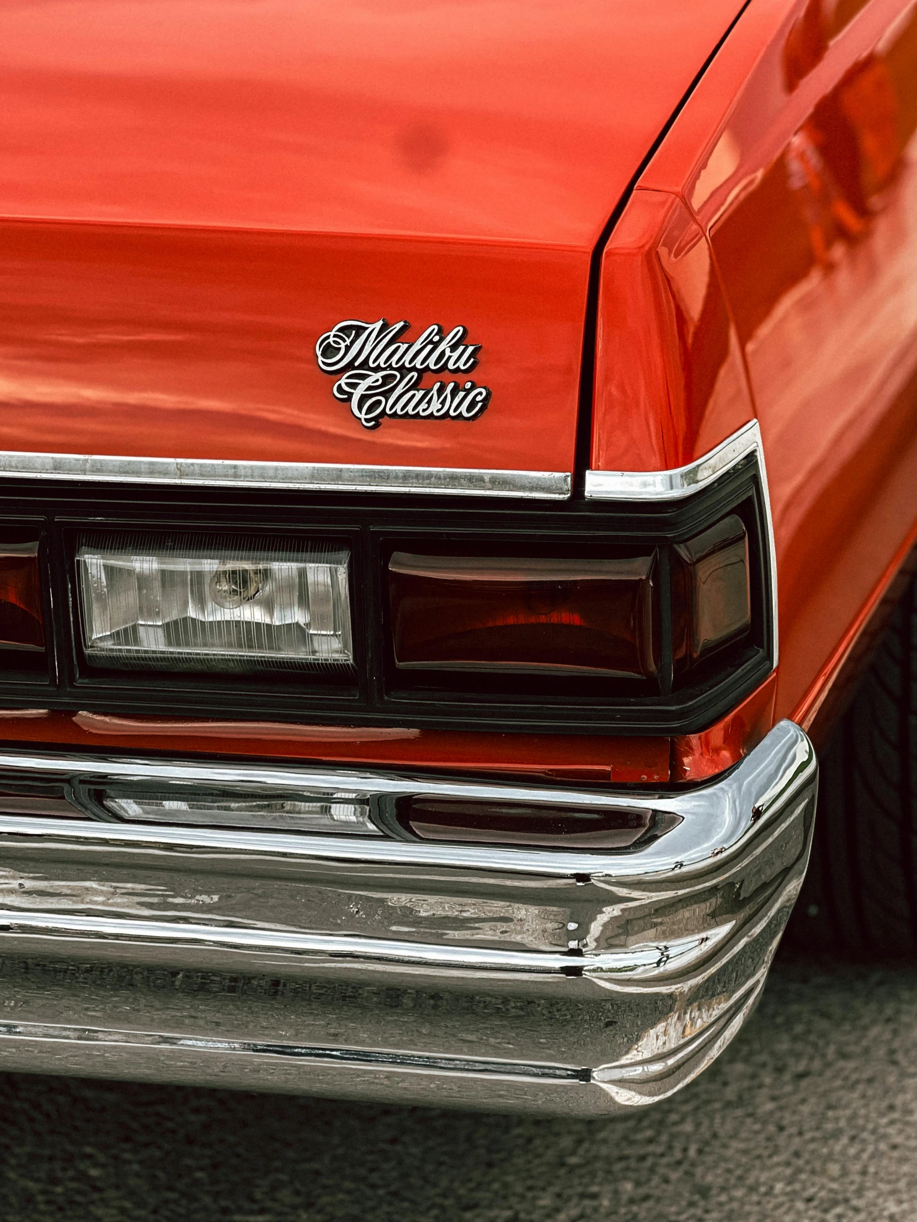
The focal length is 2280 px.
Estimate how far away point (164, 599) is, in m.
1.425
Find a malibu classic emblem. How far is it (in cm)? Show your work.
Location: (401, 371)
Edges: (315, 354), (489, 389)
Span in pixels = √((489 − 315)² + (389 − 354)²) = 177 px
Physical span ≈ 10.5 cm
Distance from the camera = focal length × physical span ÷ span in pixels = 2280 × 10.5 ÷ 177 = 135.3 cm
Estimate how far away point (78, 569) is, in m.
1.424
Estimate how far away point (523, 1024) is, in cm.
139.4
